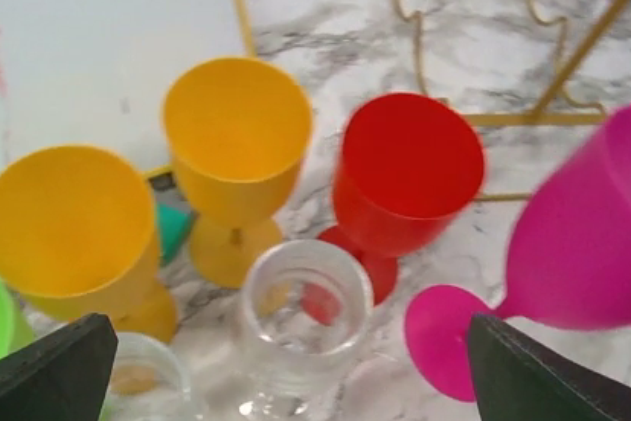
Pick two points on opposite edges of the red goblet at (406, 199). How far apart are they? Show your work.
True size ~ 7.7 cm
Edge pixels: (342, 143), (443, 231)
Size in pixels = sqrt((443 - 342)**2 + (231 - 143)**2) = 134 px
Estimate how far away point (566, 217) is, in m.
0.238
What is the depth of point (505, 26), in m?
0.622
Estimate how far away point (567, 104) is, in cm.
58.8
